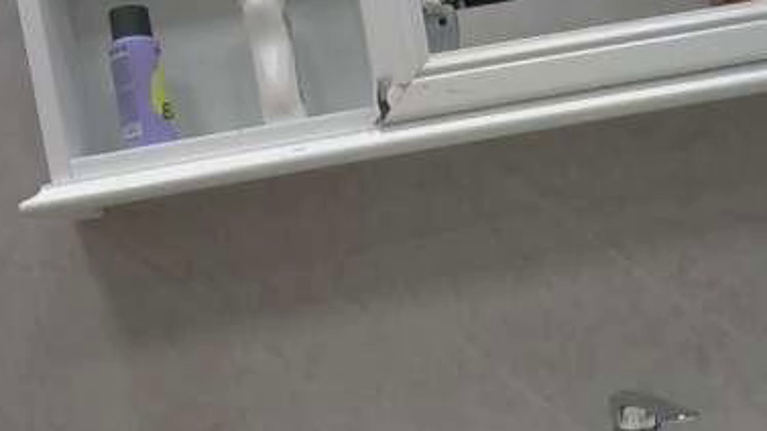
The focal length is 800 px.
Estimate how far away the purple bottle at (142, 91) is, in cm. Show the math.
Physical size ≈ 11.6 cm
Edges: (128, 5), (151, 143)
Apparent size = √((151 - 128)² + (143 - 5)²) = 140 px
Depth = focal length × physical size / apparent size = 800 × 11.6 / 140 = 66.3 cm
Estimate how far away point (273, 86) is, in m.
0.67
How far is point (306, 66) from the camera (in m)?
0.75
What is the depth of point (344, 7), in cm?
75.2
